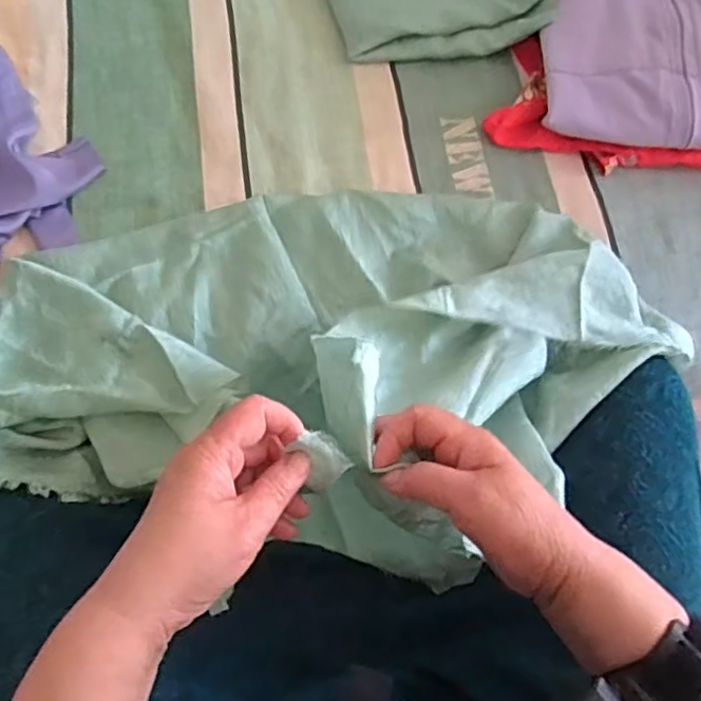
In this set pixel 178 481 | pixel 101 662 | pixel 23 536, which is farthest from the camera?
pixel 23 536

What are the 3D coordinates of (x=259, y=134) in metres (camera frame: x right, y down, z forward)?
(-0.091, -0.217, 0.657)

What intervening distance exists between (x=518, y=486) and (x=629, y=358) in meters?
0.25

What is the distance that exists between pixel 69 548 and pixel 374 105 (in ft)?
1.64

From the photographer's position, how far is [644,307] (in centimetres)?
61.8

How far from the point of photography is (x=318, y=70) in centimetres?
67.6

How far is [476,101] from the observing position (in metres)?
0.68

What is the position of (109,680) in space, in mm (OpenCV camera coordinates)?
(-114, 155, 317)

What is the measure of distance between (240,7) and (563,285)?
44.8 cm

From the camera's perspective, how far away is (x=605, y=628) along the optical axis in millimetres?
361

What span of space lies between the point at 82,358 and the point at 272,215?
21.1 centimetres

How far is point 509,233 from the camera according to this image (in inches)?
24.41

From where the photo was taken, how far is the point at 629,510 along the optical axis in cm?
52.0

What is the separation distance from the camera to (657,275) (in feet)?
2.10

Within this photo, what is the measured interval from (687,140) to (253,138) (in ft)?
1.37

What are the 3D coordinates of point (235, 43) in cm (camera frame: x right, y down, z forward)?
(-12.1, -32.3, 68.7)

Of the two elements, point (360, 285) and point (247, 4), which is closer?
point (360, 285)

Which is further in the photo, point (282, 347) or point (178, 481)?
point (282, 347)

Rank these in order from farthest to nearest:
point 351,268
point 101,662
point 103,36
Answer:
point 103,36
point 351,268
point 101,662

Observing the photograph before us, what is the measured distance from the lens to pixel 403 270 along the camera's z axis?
1.992 ft

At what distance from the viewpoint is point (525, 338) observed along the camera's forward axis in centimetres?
57.7

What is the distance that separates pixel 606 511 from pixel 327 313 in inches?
11.11

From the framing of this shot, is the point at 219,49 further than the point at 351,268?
Yes
